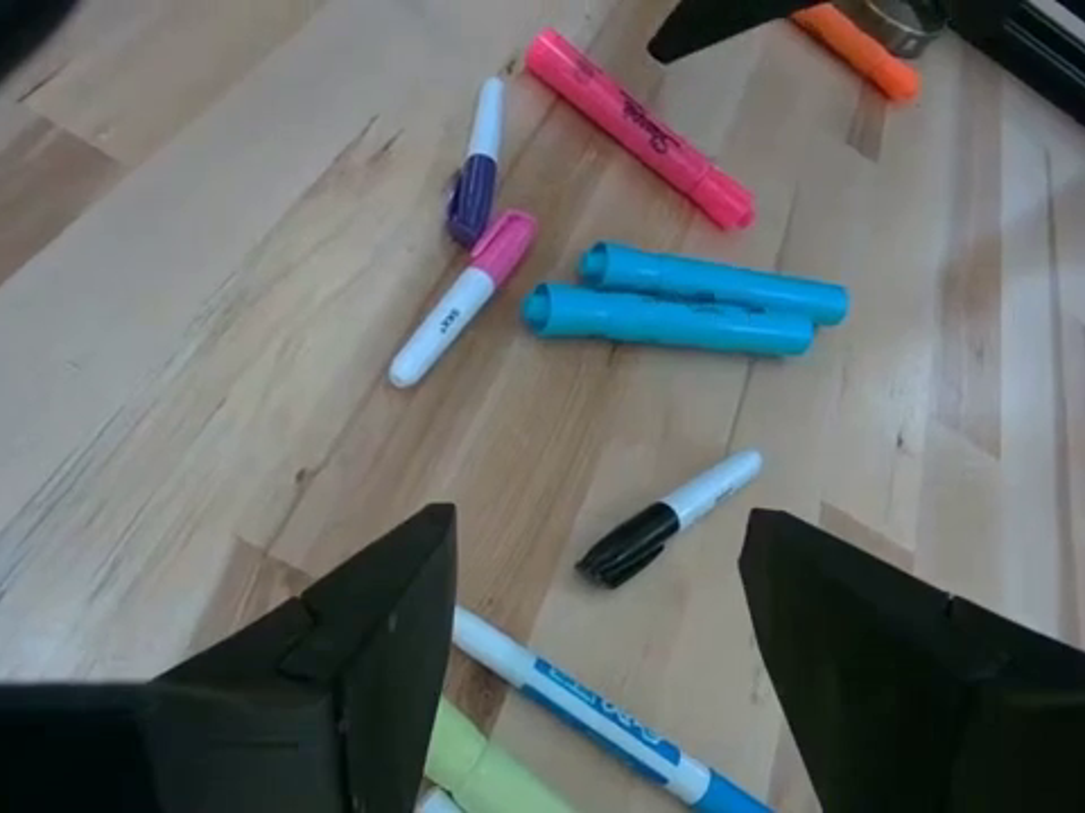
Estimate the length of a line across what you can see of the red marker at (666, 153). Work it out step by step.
True size ≈ 12.2 cm
Edge pixels: (534, 43), (749, 223)
Apparent size = √((749 - 534)² + (223 - 43)²) = 280 px
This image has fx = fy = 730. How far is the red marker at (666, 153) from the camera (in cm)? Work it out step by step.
Distance = focal length × true size / apparent size = 730 × 12.2 / 280 = 31.8 cm
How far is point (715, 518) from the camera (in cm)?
25.7
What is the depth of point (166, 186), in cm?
23.1
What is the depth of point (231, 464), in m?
0.201
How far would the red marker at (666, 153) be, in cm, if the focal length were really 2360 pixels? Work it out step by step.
Distance = focal length × true size / apparent size = 2360 × 12.2 / 280 = 102.8 cm
